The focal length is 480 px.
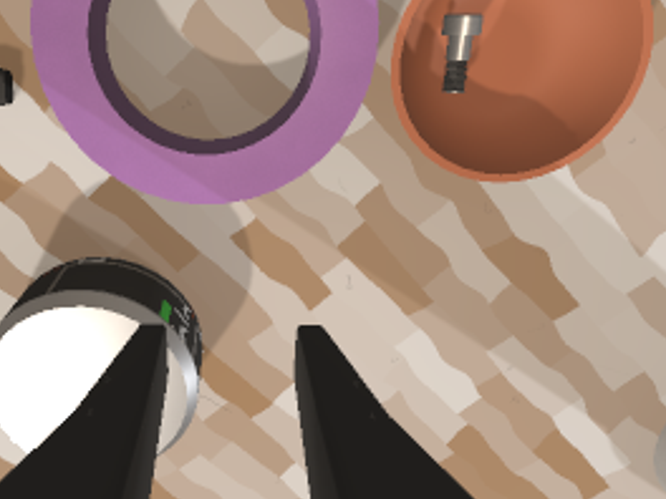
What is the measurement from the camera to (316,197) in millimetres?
198

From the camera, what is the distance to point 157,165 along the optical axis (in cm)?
15.4

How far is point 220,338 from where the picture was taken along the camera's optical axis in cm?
21.9

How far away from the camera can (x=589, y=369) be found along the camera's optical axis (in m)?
0.263

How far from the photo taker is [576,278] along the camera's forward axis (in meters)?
0.239

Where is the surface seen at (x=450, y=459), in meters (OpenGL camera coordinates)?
(0.049, -0.098, -0.274)

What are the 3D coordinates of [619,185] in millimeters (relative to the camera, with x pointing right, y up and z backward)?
(109, 30, -222)

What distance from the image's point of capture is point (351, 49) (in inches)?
5.97

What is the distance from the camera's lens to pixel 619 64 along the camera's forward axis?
0.178 meters

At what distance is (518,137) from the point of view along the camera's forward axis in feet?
0.629
